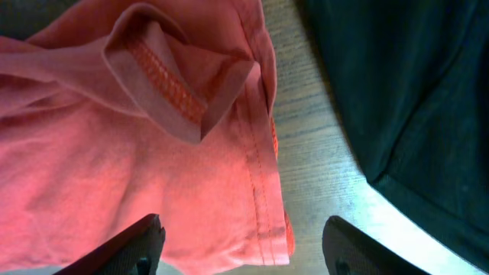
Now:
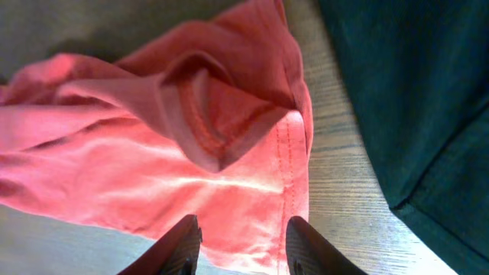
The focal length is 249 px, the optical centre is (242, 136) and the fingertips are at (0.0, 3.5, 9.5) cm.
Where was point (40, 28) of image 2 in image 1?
out of view
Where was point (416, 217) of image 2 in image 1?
[392, 186]
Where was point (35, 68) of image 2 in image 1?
out of view
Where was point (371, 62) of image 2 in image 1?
[352, 35]
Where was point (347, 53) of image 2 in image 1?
[327, 27]
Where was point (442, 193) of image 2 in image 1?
[411, 160]
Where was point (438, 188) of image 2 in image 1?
[407, 156]
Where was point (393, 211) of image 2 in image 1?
[372, 184]
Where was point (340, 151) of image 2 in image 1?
[316, 133]
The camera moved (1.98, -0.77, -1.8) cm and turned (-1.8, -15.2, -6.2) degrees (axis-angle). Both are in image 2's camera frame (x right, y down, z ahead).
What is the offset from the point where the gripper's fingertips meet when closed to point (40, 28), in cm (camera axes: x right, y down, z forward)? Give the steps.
Match in image 1: out of view, so can't triangulate
Depth ≈ 19.2 cm
Right of the camera ≈ -15.8 cm
Down from the camera ≈ -8.5 cm
From the fingertips = (right, down, depth) − fingertips = (-15.8, -8.5, 19.2) − (0.0, 3.5, 9.5) = (-15.8, -12.0, 9.7) cm
Is that point where the fingertips would close? no
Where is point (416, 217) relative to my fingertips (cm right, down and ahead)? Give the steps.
Match in image 1: (392, 186)
Lens distortion: small
With the camera's turn undone = (392, 186) rotated by (1.8, 15.2, 6.2) degrees = (492, 212)
Disparity in x = 492 − 416 = 76 px
Pixels from centre = 492 − 242 = 250 px
Depth = (focal length × move right − pixels from centre × move ahead) / disparity = (249 × 1.98 − 250 × (-1.8)) / 76 = (493.02 − (-450)) / 76 = 943.02 / 76 = 12.4 cm
Right of the camera ≈ 8.8 cm
Down from the camera ≈ 4.1 cm
From the fingertips = (right, down, depth) − fingertips = (8.8, 4.1, 12.4) − (0.0, 3.5, 9.5) = (8.8, 0.6, 2.9) cm
Is that point where the fingertips would close? no
